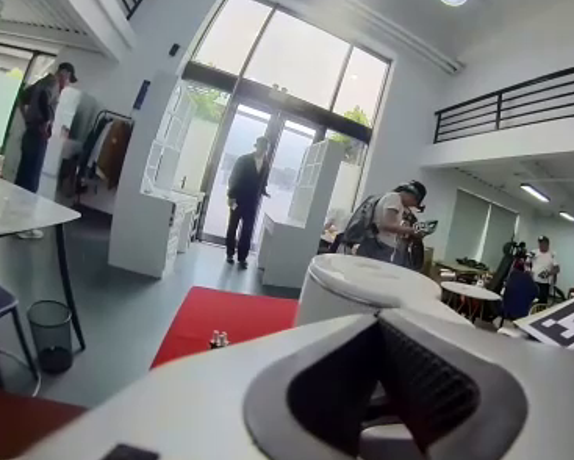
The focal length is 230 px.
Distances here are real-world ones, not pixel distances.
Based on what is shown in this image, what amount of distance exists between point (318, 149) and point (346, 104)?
4.514 ft

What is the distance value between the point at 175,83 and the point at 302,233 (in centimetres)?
196.1

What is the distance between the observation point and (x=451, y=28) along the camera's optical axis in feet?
8.516

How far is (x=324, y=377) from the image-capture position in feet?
0.235

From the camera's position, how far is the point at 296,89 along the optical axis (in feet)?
10.914

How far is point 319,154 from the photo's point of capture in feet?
8.683

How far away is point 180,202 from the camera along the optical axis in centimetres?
232.8

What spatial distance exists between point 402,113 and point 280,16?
2.640 m

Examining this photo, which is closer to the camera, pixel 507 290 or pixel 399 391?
pixel 399 391

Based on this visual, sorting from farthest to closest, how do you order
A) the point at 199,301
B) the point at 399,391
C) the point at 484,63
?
the point at 484,63, the point at 199,301, the point at 399,391

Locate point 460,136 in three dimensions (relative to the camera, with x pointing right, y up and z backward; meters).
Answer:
(2.753, 1.522, -2.938)

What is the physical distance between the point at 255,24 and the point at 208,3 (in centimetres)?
78.9

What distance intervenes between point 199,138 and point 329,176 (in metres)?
2.110

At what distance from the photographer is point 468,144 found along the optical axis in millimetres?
2733

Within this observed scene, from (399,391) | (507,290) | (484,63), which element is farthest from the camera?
(484,63)

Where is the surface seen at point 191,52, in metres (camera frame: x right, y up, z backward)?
(-1.551, 2.465, -2.970)

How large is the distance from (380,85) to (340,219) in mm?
2471

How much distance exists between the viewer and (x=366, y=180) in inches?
138.67

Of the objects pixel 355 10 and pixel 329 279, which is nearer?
pixel 329 279

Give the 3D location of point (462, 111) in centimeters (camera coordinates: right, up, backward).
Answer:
(283.6, 200.3, -290.4)

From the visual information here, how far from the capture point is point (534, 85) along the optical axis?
1648 mm

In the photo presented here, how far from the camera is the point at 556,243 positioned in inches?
118.49

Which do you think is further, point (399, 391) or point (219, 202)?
point (219, 202)
